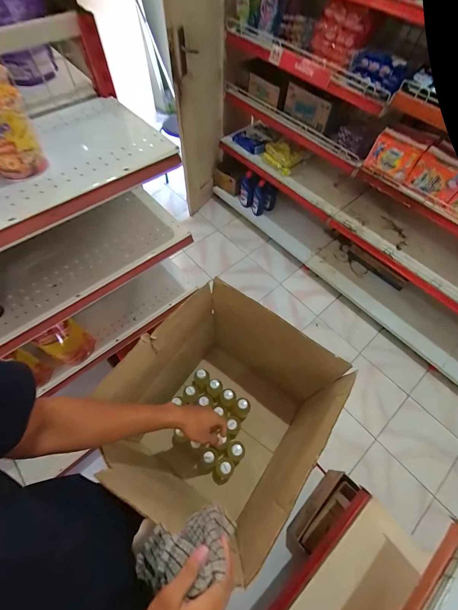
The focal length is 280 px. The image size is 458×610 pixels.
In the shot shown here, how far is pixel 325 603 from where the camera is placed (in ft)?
2.312

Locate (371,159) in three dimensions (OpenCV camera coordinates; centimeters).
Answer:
(59.7, -61.1, 116.0)

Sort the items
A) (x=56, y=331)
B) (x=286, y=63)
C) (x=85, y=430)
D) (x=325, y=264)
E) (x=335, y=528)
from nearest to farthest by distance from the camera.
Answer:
(x=85, y=430) < (x=56, y=331) < (x=335, y=528) < (x=286, y=63) < (x=325, y=264)

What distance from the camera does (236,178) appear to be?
1.806 m

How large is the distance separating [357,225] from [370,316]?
551 millimetres

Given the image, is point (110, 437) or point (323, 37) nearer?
point (110, 437)

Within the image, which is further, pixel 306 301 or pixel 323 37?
pixel 306 301

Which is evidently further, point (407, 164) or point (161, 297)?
point (407, 164)

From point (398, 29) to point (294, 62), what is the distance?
40.2cm

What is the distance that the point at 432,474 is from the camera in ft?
4.006

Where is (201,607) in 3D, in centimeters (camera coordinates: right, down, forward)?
(-3.2, 34.7, 31.7)

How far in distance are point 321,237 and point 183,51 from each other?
119.4cm

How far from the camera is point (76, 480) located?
471 mm

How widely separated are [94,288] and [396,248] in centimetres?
129.5

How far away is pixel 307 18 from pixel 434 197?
85.2 centimetres

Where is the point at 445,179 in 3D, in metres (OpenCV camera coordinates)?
(0.801, -0.465, 1.022)

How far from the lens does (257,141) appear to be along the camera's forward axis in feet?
5.357

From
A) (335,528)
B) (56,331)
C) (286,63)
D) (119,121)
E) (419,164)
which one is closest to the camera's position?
(119,121)

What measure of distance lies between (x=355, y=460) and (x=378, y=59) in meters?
1.560

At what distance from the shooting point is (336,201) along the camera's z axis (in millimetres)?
1542

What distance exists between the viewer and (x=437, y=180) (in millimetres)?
1040

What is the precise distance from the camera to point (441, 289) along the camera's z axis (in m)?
1.224

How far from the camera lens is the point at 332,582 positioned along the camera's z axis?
725 mm
